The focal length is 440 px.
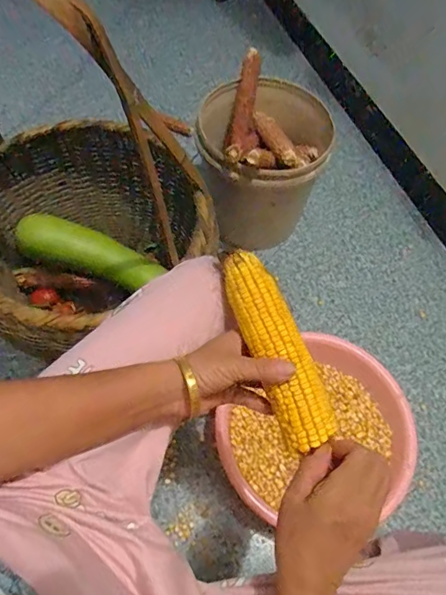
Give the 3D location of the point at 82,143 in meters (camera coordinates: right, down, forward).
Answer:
(-0.243, -0.267, 0.760)

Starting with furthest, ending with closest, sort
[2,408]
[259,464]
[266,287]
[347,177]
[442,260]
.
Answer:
[347,177] → [442,260] → [259,464] → [266,287] → [2,408]

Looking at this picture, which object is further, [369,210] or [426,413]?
[369,210]

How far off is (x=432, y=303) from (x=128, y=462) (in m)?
0.758

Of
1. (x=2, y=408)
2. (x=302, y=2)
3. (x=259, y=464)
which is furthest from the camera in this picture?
(x=302, y=2)

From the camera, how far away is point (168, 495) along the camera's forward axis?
73.9 cm

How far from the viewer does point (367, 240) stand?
3.302 ft

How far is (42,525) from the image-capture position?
31.3 centimetres

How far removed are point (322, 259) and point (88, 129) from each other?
1.781 feet

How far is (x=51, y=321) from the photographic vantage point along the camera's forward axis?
0.548 meters

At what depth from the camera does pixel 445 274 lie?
96.1 cm

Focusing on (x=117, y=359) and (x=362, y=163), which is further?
(x=362, y=163)

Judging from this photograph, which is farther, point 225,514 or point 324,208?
point 324,208

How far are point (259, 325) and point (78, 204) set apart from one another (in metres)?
0.600

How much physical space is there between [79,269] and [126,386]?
0.512 metres

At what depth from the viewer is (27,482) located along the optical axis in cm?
35.1

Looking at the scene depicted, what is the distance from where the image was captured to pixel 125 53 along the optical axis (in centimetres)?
134.2

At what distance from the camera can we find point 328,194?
1060 mm

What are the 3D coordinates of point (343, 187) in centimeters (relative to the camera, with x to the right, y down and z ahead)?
(29.6, -27.0, 107.7)

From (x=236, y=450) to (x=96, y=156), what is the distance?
56.5 cm

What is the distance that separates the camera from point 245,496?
0.674 m

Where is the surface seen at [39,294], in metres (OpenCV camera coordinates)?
(-0.343, -0.006, 0.822)

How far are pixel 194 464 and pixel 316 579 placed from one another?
0.471m
